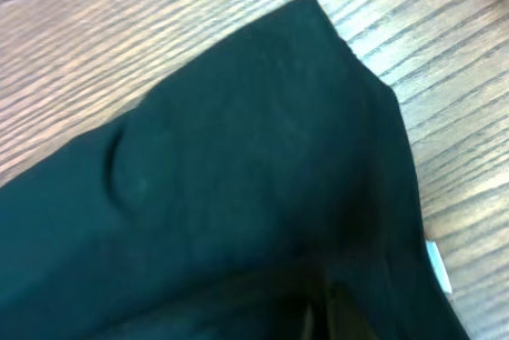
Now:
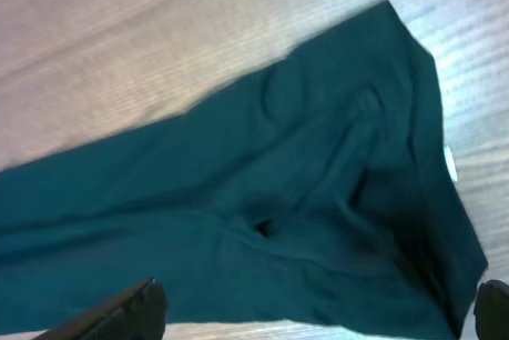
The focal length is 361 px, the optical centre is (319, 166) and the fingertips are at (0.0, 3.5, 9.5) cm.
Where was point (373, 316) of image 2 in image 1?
out of view
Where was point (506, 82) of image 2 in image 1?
[444, 101]
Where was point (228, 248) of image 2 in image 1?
out of view
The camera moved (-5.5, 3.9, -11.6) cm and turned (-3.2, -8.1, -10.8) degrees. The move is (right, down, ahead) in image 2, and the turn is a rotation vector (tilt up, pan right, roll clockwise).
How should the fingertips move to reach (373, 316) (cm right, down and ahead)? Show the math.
Match in image 1: out of view, so can't triangulate
Estimated depth ≈ 30.2 cm
Right of the camera = (x − centre x) × depth ÷ focal length = (373 − 319) × 30.2 ÷ 361 = 4.5 cm
Down from the camera = (y − centre y) × depth ÷ focal length = (316 − 166) × 30.2 ÷ 361 = 12.5 cm
Offset = (right, down, depth) − fingertips = (4.5, 12.5, 30.2) − (0.0, 3.5, 9.5) = (4.5, 9.0, 20.7) cm
Would closing now pinch that exact spot? no
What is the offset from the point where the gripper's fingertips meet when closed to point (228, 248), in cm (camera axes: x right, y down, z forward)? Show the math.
Match in image 1: out of view, so can't triangulate
Estimated depth ≈ 32.8 cm
Right of the camera = (x − centre x) × depth ÷ focal length = (228 − 319) × 32.8 ÷ 361 = -8.3 cm
Down from the camera = (y − centre y) × depth ÷ focal length = (248 − 166) × 32.8 ÷ 361 = 7.5 cm
Offset = (right, down, depth) − fingertips = (-8.3, 7.5, 32.8) − (0.0, 3.5, 9.5) = (-8.3, 4.0, 23.3) cm
Would closing now pinch that exact spot? no
